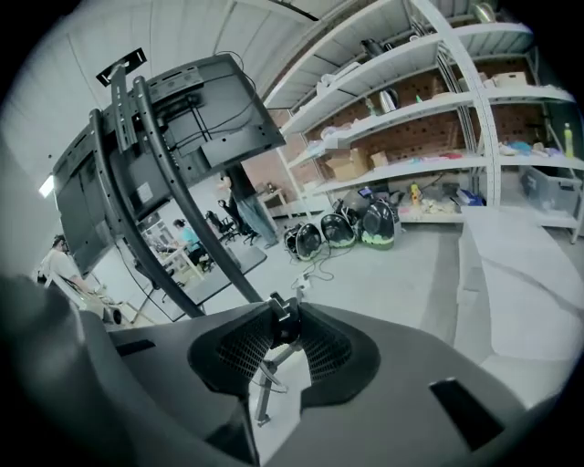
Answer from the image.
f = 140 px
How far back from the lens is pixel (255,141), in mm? Looks like 469 mm.
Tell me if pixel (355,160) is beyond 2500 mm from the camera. No
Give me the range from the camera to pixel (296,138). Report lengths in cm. 212.1 cm or so.
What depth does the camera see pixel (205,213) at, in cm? Depth: 439.2 cm.
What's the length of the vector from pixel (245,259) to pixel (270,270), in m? Roughly 1.134 m.
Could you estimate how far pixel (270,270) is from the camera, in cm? About 170.8 cm from the camera.
